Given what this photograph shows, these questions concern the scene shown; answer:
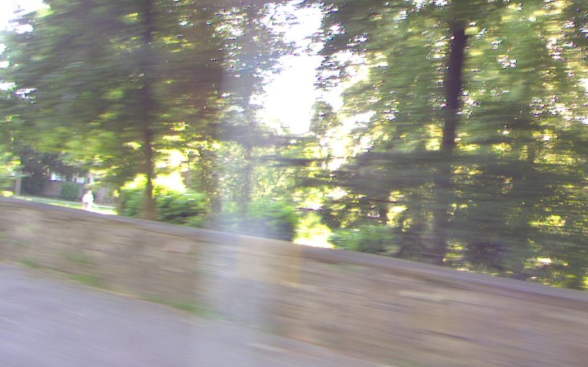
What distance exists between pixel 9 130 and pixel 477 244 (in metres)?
12.1

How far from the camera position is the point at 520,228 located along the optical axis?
23.8 ft

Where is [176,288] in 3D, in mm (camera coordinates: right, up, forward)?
(-1208, -1082, 6973)

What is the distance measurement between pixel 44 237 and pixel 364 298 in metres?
5.06

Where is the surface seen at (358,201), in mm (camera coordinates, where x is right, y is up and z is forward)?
(911, -238, 8746)

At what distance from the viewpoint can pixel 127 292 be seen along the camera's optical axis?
24.6ft

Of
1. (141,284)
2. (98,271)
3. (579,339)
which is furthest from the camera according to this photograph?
(98,271)

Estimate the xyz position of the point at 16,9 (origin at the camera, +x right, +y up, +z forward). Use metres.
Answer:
(-4.87, 2.97, 12.65)

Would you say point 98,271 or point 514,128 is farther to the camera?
point 514,128

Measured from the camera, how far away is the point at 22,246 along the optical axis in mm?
9077

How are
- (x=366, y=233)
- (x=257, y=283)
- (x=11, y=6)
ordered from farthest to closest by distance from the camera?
1. (x=11, y=6)
2. (x=366, y=233)
3. (x=257, y=283)

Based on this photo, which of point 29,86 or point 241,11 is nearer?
point 241,11

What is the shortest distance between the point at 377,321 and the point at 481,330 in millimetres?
943

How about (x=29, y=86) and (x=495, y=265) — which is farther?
(x=29, y=86)

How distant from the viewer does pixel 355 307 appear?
5.39 meters

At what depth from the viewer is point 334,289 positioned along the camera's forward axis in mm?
5552

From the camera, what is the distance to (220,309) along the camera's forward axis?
21.3 ft

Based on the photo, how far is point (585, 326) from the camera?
4083 millimetres

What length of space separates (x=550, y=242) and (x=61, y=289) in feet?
18.2

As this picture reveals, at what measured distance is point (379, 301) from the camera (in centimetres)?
522

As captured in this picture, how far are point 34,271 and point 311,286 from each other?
4.60m

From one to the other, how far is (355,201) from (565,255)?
3.65 m

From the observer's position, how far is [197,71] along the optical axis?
31.1 ft
